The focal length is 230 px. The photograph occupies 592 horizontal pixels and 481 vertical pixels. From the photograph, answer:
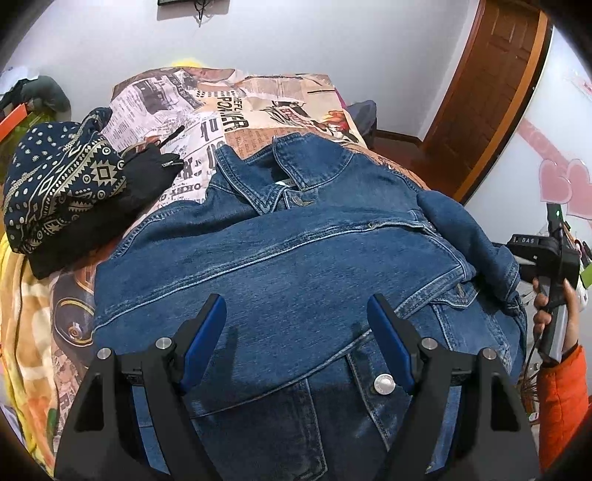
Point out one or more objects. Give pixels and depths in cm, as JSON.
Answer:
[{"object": "jacket", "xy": [296, 252], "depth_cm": 19.1}, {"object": "bed", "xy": [259, 96], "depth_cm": 56.4}]

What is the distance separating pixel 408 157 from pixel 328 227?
191.3 centimetres

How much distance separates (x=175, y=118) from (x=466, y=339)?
62.5 centimetres

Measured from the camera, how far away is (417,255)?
0.632ft

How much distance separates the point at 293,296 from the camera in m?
0.17

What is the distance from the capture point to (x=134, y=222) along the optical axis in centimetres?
24.6

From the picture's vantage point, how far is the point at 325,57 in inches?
45.14

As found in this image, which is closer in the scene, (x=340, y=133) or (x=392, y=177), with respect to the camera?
(x=392, y=177)

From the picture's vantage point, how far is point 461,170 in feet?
4.94

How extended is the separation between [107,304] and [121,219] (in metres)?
0.12

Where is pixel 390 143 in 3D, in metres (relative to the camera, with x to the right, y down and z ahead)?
(0.848, -0.858, 1.809)

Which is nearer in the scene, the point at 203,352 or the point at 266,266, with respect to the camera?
the point at 203,352

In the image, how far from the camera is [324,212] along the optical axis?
23.1 centimetres

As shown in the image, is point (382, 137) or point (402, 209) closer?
point (402, 209)

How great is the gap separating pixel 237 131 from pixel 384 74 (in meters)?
1.67

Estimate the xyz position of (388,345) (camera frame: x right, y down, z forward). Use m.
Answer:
(0.038, 0.044, 0.081)

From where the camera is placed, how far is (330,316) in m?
0.15

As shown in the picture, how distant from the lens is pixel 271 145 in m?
0.25
